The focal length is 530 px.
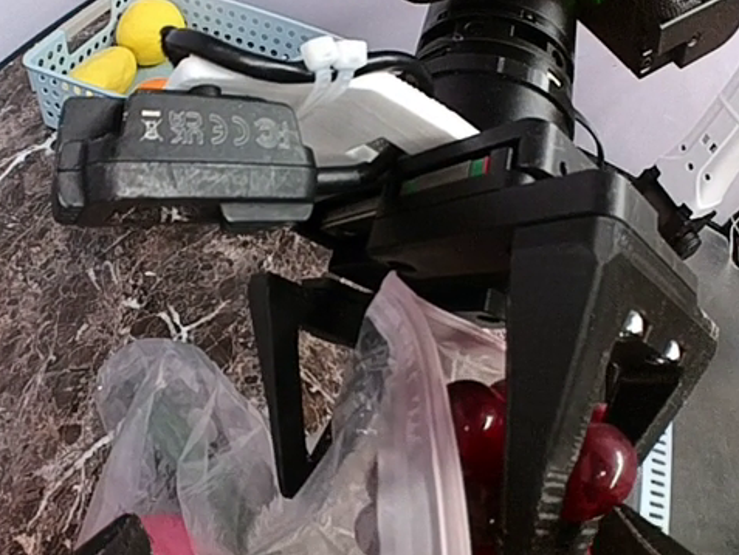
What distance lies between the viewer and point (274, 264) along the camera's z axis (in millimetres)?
447

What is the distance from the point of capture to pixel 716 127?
366mm

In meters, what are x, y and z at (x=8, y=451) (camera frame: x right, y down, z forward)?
(-0.249, 0.122, 0.296)

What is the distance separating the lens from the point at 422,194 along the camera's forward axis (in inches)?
4.80

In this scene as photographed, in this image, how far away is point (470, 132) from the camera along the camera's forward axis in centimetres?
12.5

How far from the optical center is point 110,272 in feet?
1.302

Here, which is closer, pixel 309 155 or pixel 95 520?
pixel 309 155

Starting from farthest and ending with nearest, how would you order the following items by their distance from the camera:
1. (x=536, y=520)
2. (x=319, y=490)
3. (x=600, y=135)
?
(x=600, y=135), (x=319, y=490), (x=536, y=520)

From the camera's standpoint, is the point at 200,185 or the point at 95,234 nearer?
the point at 200,185

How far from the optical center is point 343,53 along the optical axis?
0.328ft

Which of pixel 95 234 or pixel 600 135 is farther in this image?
pixel 600 135

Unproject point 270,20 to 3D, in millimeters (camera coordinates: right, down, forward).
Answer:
(-107, -278, 526)

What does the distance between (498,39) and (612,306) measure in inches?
3.86

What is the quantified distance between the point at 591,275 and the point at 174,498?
0.309 meters

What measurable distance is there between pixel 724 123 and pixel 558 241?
0.395 m

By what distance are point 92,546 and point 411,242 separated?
0.091 m

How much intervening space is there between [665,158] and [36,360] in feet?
1.798

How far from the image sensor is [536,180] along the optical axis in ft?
0.335

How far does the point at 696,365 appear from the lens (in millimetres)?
109

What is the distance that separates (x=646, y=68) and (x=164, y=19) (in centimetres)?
51.0

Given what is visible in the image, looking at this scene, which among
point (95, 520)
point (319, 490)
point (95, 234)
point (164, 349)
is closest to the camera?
point (319, 490)

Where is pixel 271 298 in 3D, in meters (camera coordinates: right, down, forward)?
(-0.032, 0.007, 0.174)

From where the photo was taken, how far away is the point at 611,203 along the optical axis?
0.082 meters
